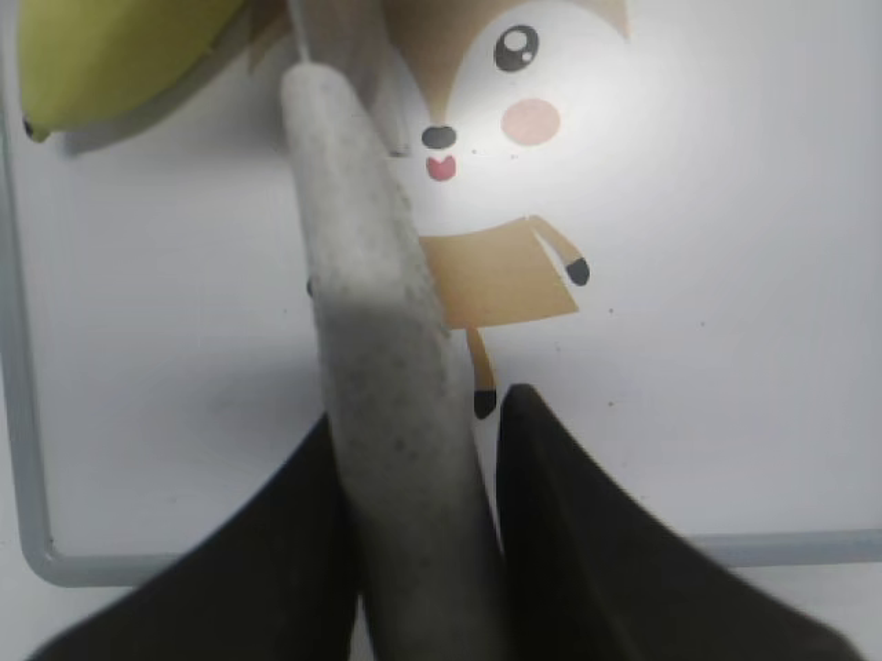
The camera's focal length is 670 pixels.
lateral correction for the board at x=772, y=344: Right.
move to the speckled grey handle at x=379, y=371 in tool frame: Left: 1 centimeter, up: 3 centimeters and back: 3 centimeters.
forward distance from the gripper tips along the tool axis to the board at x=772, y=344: 4 centimeters.
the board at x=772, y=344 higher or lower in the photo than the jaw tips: Higher.
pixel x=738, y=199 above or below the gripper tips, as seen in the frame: Above.
